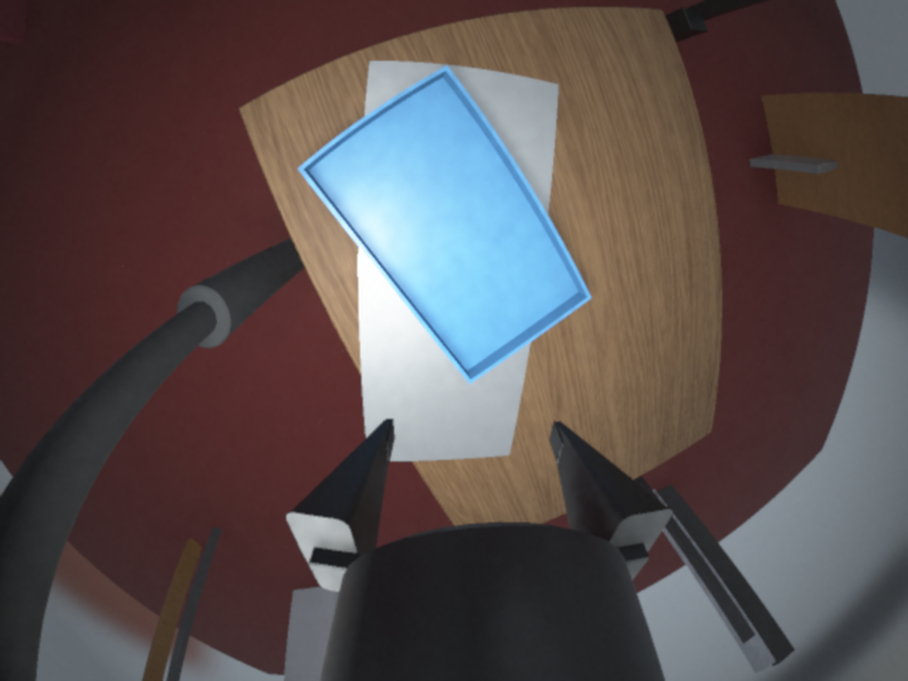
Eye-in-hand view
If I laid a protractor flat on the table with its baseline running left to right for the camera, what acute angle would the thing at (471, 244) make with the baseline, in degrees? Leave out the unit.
55
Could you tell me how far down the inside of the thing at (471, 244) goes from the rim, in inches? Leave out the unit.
1.0
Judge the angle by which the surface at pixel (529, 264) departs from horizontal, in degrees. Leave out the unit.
0
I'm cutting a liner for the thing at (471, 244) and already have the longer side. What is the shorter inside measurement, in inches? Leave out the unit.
7.7
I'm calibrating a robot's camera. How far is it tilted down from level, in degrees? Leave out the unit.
65
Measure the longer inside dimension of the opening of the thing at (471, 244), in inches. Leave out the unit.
13.4
